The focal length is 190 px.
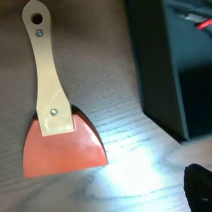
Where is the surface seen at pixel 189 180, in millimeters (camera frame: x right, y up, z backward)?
(40, -36, -94)

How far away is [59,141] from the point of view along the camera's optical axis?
20.1cm

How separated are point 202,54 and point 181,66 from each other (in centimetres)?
2.6

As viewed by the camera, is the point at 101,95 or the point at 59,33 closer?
the point at 59,33

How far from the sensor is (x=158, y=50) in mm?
150

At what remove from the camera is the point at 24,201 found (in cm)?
22.5

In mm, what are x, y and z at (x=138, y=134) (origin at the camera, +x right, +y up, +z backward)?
(38, -33, -230)

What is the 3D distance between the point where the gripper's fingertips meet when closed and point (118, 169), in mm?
150

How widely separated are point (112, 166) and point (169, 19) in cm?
17.3

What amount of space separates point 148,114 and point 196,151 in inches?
3.61

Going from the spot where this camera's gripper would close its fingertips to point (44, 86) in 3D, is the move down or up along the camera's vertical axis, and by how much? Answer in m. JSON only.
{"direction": "up", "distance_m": 0.052}

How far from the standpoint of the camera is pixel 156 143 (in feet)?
0.779

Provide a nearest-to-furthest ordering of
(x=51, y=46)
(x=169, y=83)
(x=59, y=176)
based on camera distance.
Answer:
(x=169, y=83) < (x=51, y=46) < (x=59, y=176)

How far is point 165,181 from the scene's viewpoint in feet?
0.833

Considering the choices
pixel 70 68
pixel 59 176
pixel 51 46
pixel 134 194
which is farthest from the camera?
pixel 134 194

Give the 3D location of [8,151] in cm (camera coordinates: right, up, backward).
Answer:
(-11.0, -5.1, -20.7)

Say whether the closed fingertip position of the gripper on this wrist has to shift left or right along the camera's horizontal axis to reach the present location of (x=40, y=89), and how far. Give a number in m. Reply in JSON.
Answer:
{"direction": "left", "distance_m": 0.055}

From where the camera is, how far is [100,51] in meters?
0.199

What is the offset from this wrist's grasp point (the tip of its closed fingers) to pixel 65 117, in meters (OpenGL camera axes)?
(-0.034, 0.022, -0.097)

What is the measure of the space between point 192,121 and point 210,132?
0.027m

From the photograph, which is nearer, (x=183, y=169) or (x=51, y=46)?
(x=51, y=46)

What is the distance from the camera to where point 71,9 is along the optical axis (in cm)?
18.4

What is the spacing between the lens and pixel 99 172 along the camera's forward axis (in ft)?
0.765

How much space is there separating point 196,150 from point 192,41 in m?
0.134

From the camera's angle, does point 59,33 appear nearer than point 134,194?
Yes

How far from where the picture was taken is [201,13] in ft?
0.607
